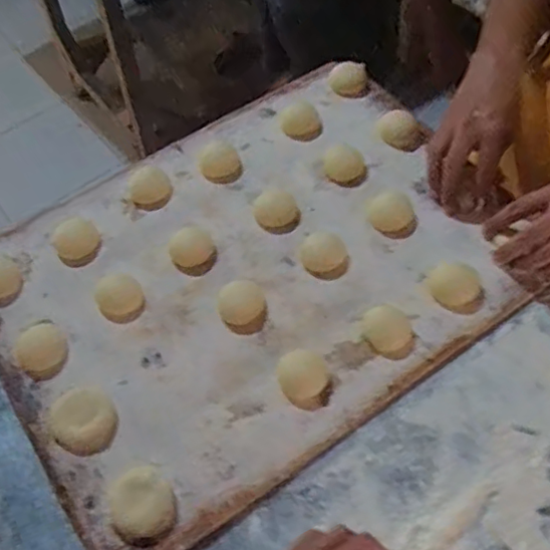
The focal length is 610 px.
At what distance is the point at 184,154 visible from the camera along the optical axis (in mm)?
735

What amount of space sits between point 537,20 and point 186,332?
1.842ft

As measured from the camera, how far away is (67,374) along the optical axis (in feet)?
1.98

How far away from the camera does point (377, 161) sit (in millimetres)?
733

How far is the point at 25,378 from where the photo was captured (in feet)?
1.98

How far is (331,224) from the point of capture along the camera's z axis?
68.0cm

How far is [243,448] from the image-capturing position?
0.55 meters

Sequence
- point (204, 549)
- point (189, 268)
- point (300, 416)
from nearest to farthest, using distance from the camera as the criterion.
1. point (204, 549)
2. point (300, 416)
3. point (189, 268)

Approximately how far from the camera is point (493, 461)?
0.55 m

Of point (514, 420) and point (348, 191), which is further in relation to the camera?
point (348, 191)

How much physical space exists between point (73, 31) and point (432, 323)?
1.84m

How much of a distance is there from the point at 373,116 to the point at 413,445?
414mm

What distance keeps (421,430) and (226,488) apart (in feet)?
0.60

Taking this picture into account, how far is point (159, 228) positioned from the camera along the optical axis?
2.275 ft

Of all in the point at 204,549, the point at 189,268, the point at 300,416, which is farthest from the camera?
the point at 189,268

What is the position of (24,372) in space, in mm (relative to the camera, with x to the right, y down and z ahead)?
(-248, 97, 607)

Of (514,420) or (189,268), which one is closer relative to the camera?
(514,420)

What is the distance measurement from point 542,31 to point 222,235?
0.46 meters

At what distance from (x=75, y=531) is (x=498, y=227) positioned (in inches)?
19.78

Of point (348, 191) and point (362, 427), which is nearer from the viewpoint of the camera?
point (362, 427)

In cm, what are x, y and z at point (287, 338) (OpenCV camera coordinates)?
(1.2, 6.3, 60.6)

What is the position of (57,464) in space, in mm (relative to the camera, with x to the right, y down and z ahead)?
(-196, 171, 554)

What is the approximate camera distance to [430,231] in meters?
0.67
